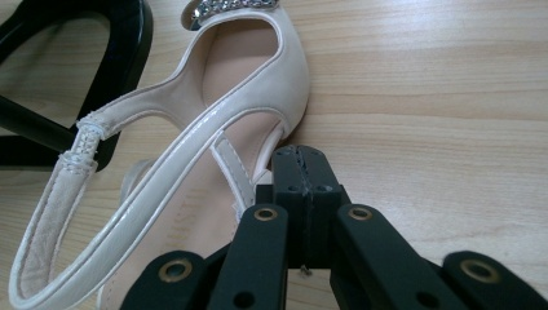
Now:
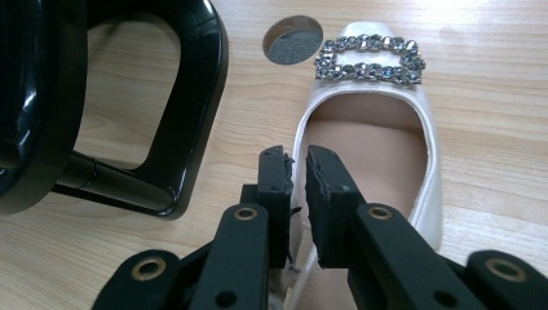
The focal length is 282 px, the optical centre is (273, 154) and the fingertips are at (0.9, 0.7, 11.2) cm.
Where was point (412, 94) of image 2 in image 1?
[269, 14]
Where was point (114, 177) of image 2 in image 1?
[24, 116]
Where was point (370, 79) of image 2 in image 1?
[232, 7]
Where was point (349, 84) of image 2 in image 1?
[217, 17]
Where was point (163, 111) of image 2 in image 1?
[90, 85]
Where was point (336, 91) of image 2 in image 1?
[207, 24]
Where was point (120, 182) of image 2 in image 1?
[29, 120]
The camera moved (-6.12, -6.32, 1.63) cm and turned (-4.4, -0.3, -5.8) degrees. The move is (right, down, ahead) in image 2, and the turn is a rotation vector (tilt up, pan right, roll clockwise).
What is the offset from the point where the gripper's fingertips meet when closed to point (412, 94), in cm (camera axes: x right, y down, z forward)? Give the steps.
Match in image 1: (269, 14)
Lens distortion: small
With the camera's turn undone = (269, 14) rotated by (4.4, 0.3, 5.8) degrees = (286, -14)
Disparity in x = 286 - 412 = -126 px
Pixels from centre = 286 - 273 = 13 px
Depth = (focal length × move right - pixels from centre × move ahead) / disparity = (282 × (-6.12) - 13 × 1.63) / (-126) = (-1725.84 - 21.19) / (-126) = -1747.03 / (-126) = 13.9 cm
Right of the camera = (x - centre x) × depth / focal length = (412 - 273) × 13.9 / 282 = 6.9 cm
Down from the camera = (y - centre y) × depth / focal length = (94 - 154) × 13.9 / 282 = -3.0 cm
Offset = (right, down, depth) - fingertips = (6.9, -3.0, 13.9) - (0.9, 0.7, 11.2) = (6.0, -3.7, 2.7) cm
Is that point where the fingertips would close? no
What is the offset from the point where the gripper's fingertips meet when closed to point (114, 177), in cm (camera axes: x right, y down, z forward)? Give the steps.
Match in image 1: (24, 116)
Lens distortion: small
With the camera's turn undone = (24, 116) rotated by (4.4, 0.3, 5.8) degrees = (29, 69)
Disparity in y = 69 - 177 = -108 px
Pixels from centre = 69 - 154 = -85 px
Depth = (focal length × move down - pixels from centre × move ahead) / disparity = (282 × (-6.32) - (-85) × 1.63) / (-108) = (-1782.24 - (-138.55)) / (-108) = -1643.69 / (-108) = 15.2 cm
Right of the camera = (x - centre x) × depth / focal length = (114 - 273) × 15.2 / 282 = -8.6 cm
Down from the camera = (y - centre y) × depth / focal length = (177 - 154) × 15.2 / 282 = 1.2 cm
Offset = (right, down, depth) - fingertips = (-8.6, 1.2, 15.2) - (0.9, 0.7, 11.2) = (-9.5, 0.5, 4.0) cm
Is that point where the fingertips would close? no
